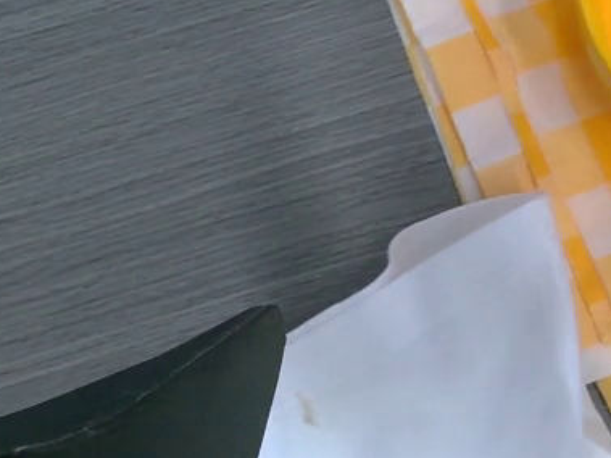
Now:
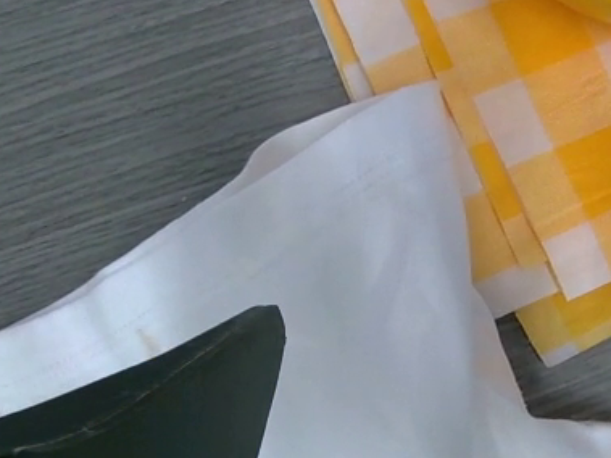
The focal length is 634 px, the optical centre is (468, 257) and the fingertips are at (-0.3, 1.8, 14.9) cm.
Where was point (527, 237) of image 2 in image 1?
out of view
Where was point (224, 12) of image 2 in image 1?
[358, 120]
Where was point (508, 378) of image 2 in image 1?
[607, 437]
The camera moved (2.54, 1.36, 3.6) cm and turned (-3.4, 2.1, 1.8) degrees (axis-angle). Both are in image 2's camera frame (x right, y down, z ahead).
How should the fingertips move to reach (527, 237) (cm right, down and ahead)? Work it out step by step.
Same point in image 1: out of view, so can't triangulate
Depth ≈ 19.8 cm
Right of the camera = (x - centre x) · depth / focal length = (527 - 468) · 19.8 / 634 = 1.8 cm
Down from the camera = (y - centre y) · depth / focal length = (237 - 257) · 19.8 / 634 = -0.6 cm
Offset = (right, down, depth) - fingertips = (1.8, -0.6, 19.8) - (-0.3, 1.8, 14.9) = (2.1, -2.4, 4.9) cm
Between the fingers? no
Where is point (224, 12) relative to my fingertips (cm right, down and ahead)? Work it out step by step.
Same point in image 1: (358, 120)
Lens distortion: small
Without the rotation = (358, 120) rotated by (3.4, -2.1, -1.8) degrees = (327, 83)
Disparity in x = 327 - 224 = 103 px
Pixels from centre = 327 - 468 = -141 px
Depth = (focal length · move right - pixels from centre · move ahead) / disparity = (634 · 2.54 - (-141) · 3.6) / 103 = (1610.36 - (-507.6)) / 103 = 2117.96 / 103 = 20.6 cm
Right of the camera = (x - centre x) · depth / focal length = (224 - 468) · 20.6 / 634 = -7.9 cm
Down from the camera = (y - centre y) · depth / focal length = (12 - 257) · 20.6 / 634 = -8.0 cm
Offset = (right, down, depth) - fingertips = (-7.9, -8.0, 20.6) - (-0.3, 1.8, 14.9) = (-7.6, -9.8, 5.7) cm
Between the fingers? no
